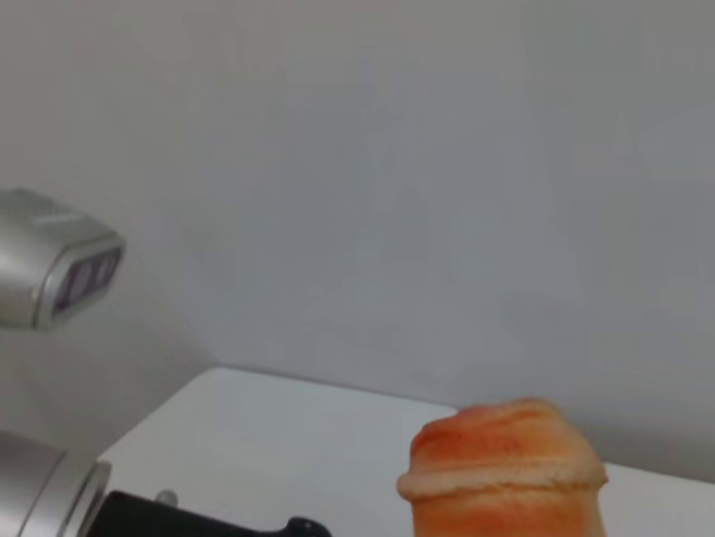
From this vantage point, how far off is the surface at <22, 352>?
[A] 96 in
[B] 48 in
[B] 48 in
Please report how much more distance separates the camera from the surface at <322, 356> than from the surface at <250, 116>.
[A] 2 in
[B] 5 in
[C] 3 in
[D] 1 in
[B] 5 in
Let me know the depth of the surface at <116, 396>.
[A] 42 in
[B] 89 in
[A] 42 in
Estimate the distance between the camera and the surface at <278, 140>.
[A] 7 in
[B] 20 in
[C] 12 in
[B] 20 in
